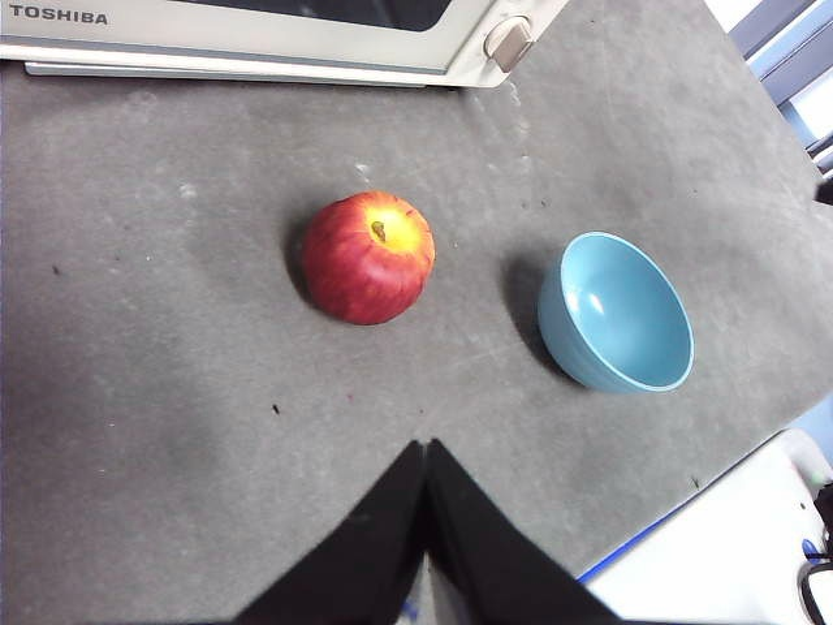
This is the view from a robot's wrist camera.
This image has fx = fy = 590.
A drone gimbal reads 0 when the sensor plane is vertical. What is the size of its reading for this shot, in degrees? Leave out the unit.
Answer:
50
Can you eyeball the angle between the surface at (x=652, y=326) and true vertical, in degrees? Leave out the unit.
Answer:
17
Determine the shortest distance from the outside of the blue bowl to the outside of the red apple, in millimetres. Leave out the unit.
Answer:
97
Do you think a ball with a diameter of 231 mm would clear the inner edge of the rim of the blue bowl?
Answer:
No
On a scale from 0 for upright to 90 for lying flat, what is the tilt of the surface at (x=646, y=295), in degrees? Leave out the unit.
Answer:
17
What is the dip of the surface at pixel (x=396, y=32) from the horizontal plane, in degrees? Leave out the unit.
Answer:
89
